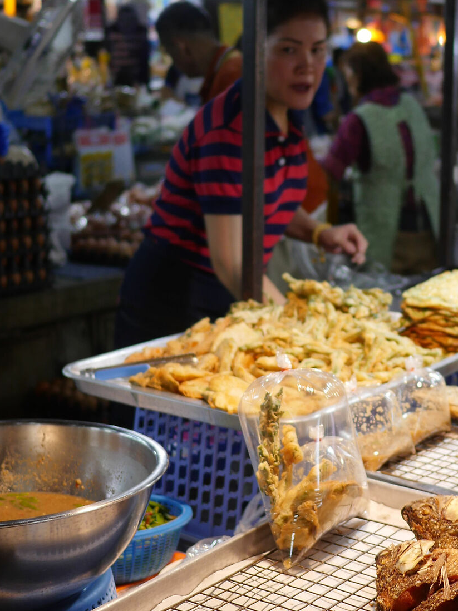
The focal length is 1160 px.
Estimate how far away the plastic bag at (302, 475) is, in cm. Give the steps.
Endpoints: (267, 374), (310, 547)
Real span: about 19.8 cm
Span in the image = sqrt((310 - 267)^2 + (547 - 374)^2) = 178 px
Distance = focal length * real span / span in the image = 1160 * 19.8 / 178 = 129.0 cm
